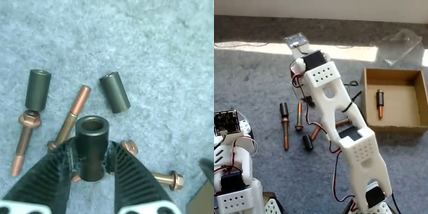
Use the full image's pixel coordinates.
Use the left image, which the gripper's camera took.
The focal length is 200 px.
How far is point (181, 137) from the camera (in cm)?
19.8
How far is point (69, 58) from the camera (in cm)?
17.9
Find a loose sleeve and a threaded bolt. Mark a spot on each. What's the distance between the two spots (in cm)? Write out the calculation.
Loose sleeve: pixel (114, 92), depth ≈ 17.2 cm
Threaded bolt: pixel (72, 113), depth ≈ 18.5 cm
Difference across the image ≈ 4.2 cm
Depth difference = 18.5 - 17.2 = 1.3 cm
Total distance = √(difference across the image² + depth difference²) = √(4.2² + 1.3²) = 4.4 cm
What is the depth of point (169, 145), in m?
0.201
